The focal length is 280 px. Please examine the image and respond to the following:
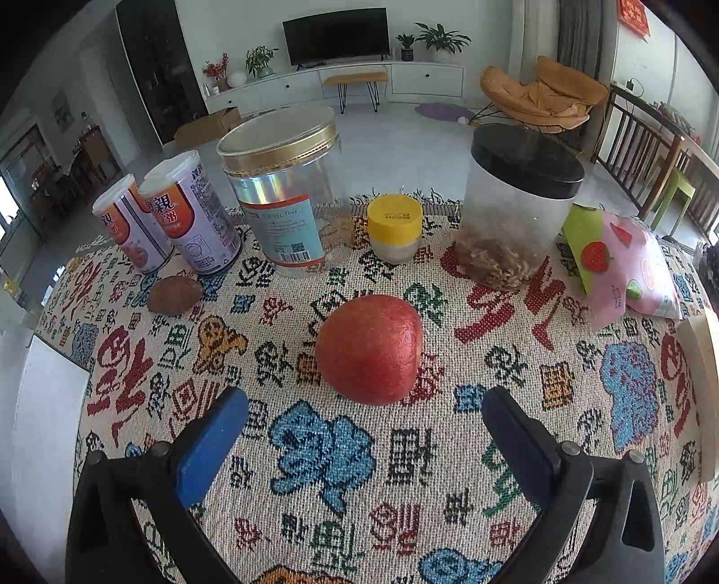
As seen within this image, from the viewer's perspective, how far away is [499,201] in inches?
6.40

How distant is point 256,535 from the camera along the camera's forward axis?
130 mm

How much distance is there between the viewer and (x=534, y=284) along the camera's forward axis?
8.49 inches

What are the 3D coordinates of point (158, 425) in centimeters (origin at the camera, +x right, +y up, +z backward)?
(-17.6, -10.0, -17.5)

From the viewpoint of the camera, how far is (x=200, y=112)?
1.891 meters

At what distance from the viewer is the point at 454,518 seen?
130 millimetres

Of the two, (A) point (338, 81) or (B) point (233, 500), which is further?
(A) point (338, 81)

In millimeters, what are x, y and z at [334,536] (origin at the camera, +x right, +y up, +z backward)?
(-18, -144, -131)

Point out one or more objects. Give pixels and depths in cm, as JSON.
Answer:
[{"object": "woven patterned tabletop", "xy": [533, 390], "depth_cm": 16.8}]

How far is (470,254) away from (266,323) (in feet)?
0.591

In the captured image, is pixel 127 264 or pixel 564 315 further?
pixel 127 264

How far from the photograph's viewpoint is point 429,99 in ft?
5.816

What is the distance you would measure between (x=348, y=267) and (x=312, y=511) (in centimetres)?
19.5

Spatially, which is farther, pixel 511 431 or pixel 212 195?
pixel 212 195

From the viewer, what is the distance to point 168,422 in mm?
176

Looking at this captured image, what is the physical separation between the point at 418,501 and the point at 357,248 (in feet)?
0.706

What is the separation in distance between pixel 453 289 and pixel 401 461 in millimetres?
139

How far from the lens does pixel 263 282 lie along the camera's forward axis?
243mm
